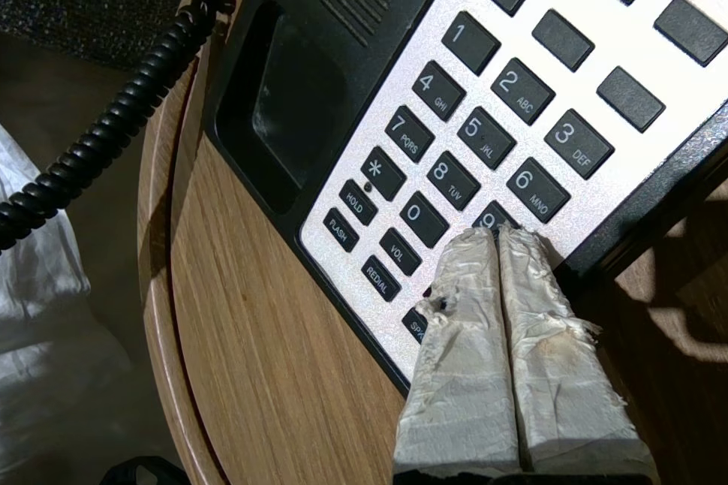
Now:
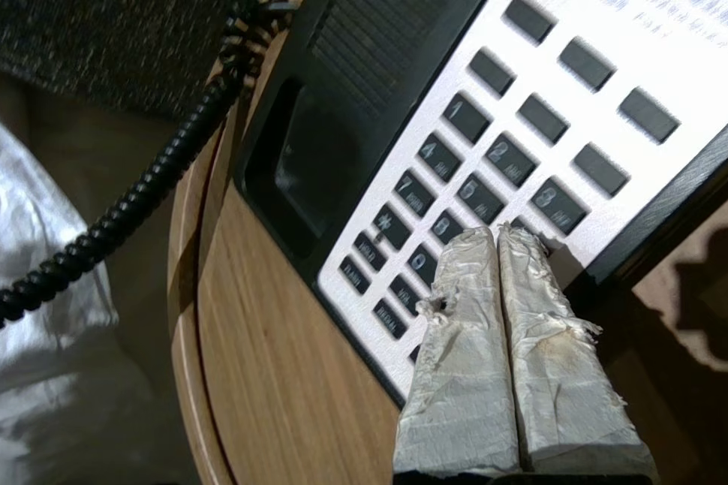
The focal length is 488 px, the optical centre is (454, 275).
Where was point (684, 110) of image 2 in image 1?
out of view
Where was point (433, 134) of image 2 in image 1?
[431, 62]
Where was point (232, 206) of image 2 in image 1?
[205, 160]
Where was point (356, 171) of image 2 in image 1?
[342, 111]
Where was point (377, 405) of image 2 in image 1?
[366, 375]
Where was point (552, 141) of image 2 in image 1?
[571, 67]
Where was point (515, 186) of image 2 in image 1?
[526, 123]
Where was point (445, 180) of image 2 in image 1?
[444, 119]
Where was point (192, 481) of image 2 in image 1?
[172, 454]
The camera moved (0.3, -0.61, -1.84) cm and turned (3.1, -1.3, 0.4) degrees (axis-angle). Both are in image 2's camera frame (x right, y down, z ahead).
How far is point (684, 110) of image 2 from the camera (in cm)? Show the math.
Same point in image 1: out of view, so can't triangulate
Depth by eye ≈ 11.6 cm
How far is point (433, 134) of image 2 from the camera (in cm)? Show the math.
Same point in image 1: (431, 62)
Lens distortion: small
Corrected for the turn = (431, 62) rotated by (-3.1, 1.3, -0.4) degrees = (441, 93)
Parallax in y = 93 - 134 = -41 px
Pixels from centre = 93 - 275 = -182 px
Depth = (focal length · move down - pixels from centre · move ahead) / parallax = (488 · (-0.61) - (-182) · (-1.84)) / (-41) = (-297.68 - 334.88) / (-41) = -632.56 / (-41) = 15.4 cm
